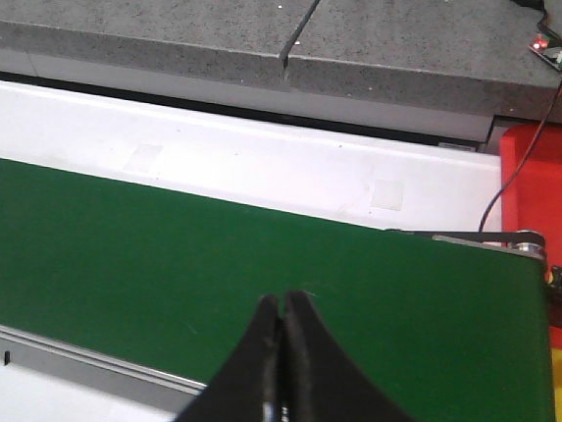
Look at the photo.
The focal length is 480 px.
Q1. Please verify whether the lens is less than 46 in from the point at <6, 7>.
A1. Yes.

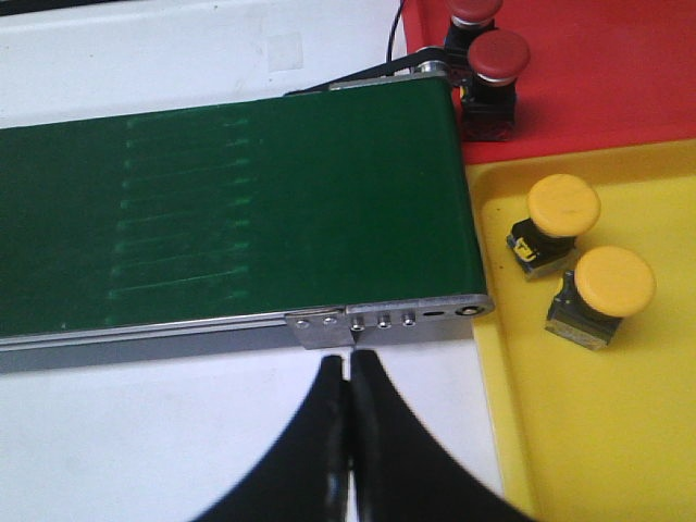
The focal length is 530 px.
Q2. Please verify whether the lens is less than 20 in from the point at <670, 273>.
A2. Yes.

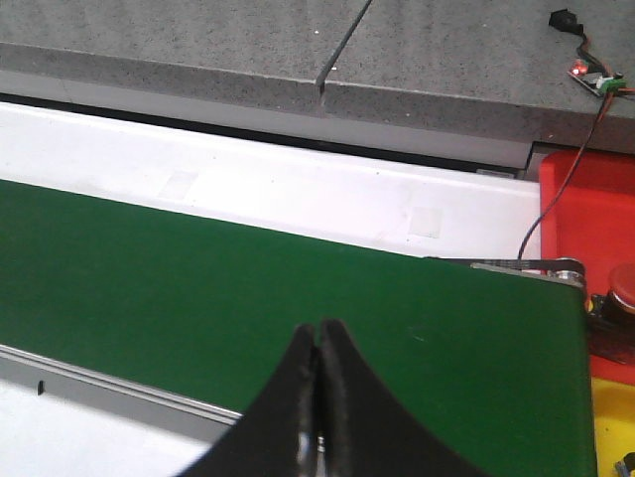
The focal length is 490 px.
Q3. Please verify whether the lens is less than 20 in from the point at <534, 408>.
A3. Yes.

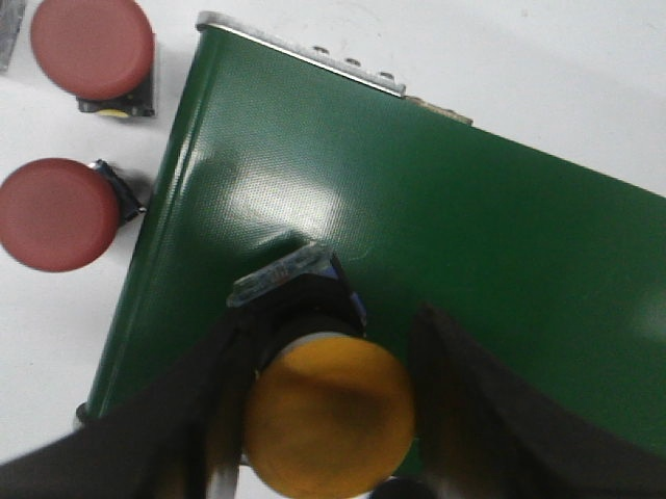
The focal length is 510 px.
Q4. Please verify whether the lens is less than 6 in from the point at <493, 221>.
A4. No.

